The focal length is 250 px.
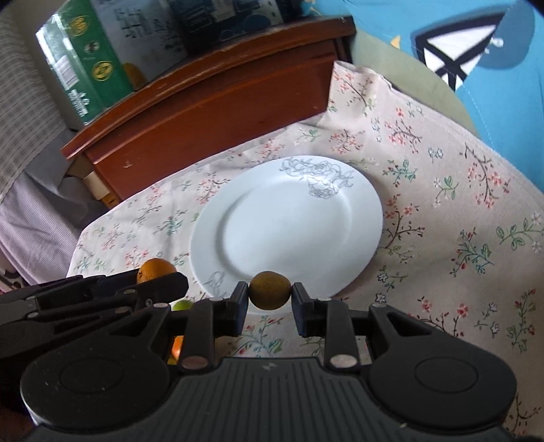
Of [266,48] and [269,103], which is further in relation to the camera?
[269,103]

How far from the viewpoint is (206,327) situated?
74 millimetres

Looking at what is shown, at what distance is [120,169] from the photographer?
0.373 m

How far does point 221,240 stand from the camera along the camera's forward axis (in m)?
0.276

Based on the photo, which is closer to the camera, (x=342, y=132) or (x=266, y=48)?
(x=266, y=48)

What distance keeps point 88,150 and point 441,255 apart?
49.9 cm

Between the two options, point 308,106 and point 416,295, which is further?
point 308,106

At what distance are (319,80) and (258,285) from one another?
320mm

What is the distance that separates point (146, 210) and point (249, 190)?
19.4 cm

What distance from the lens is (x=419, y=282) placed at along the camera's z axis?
0.178 metres

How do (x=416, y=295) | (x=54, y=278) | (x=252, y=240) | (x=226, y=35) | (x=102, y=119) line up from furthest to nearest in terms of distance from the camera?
(x=54, y=278), (x=226, y=35), (x=102, y=119), (x=252, y=240), (x=416, y=295)

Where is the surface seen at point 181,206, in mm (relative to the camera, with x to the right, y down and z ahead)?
(-127, -32, 355)

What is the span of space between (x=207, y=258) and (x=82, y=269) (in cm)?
28.2

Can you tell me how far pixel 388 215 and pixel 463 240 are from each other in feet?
0.269

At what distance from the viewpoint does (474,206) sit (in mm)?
161

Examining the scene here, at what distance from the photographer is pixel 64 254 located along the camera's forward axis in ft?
1.683

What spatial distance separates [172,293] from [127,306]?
1.83 inches

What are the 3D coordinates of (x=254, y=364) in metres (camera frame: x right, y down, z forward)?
(-0.003, 0.033, 0.056)

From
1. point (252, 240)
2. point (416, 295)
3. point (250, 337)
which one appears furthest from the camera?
point (252, 240)

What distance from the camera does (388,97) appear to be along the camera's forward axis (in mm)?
237

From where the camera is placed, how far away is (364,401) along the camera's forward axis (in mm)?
41

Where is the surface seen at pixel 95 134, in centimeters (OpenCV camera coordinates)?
(-26.6, -14.5, 30.2)

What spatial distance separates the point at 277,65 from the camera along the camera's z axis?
299mm
